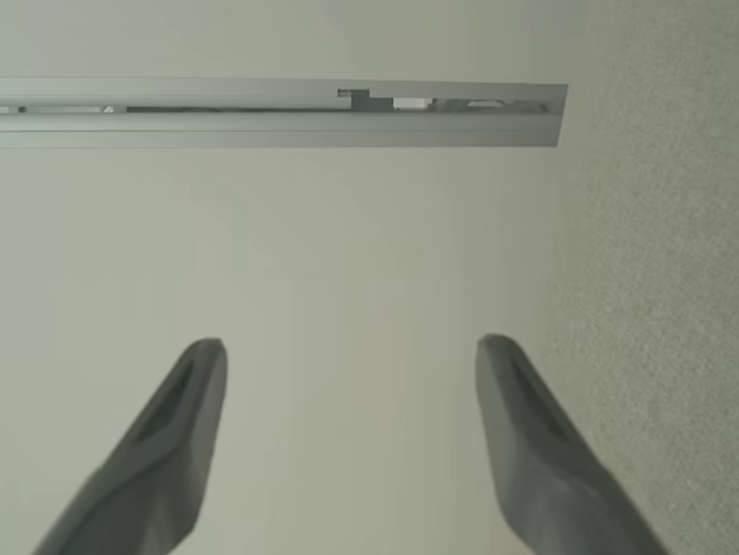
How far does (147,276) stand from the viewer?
70.3 cm

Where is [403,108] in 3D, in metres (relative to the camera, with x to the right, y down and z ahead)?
(0.034, -0.175, 0.648)

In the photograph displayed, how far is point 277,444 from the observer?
0.840 meters

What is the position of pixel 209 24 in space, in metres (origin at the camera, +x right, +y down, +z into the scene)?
(-0.164, -0.257, 0.629)

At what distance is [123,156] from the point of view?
0.638m

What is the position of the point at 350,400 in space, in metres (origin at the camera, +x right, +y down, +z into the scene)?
(-0.027, 0.162, 0.810)

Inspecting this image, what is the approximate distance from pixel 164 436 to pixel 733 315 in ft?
0.617

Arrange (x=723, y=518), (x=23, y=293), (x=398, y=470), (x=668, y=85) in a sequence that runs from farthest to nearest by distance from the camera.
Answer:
1. (x=398, y=470)
2. (x=23, y=293)
3. (x=668, y=85)
4. (x=723, y=518)

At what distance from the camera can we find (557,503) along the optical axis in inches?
3.01

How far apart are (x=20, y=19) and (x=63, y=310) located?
0.312 m

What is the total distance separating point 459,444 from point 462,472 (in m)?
0.049

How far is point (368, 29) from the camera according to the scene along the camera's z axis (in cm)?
63.9

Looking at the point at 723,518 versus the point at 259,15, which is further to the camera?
the point at 259,15

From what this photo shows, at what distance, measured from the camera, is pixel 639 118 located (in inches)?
10.90

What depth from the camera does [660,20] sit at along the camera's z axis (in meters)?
0.263

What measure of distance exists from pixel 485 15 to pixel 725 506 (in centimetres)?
55.2

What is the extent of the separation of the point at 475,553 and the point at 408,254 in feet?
1.605

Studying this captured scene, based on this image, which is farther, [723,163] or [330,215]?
[330,215]

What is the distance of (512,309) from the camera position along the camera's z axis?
756 millimetres

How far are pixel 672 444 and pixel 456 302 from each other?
52.3 centimetres

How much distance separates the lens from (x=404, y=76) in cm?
65.4

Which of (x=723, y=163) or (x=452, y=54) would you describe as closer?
(x=723, y=163)

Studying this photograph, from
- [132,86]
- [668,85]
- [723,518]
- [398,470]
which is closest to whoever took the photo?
[723,518]
